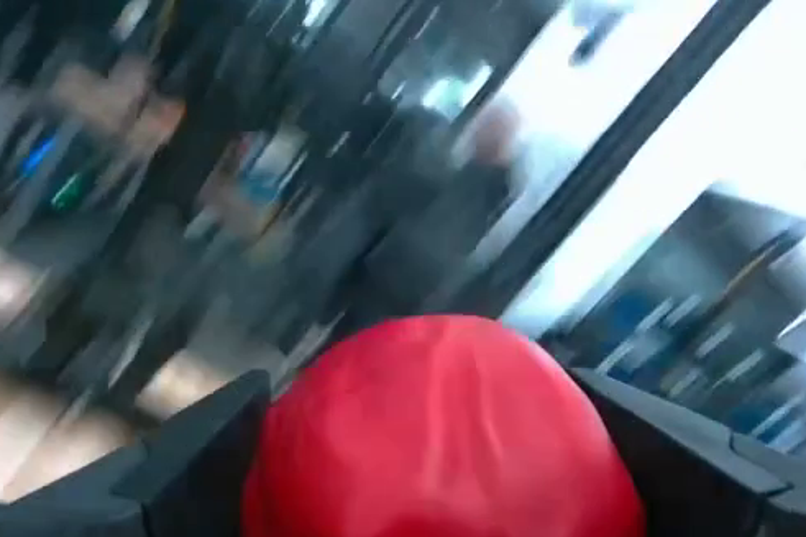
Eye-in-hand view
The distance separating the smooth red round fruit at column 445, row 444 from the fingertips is 1.5 inches.
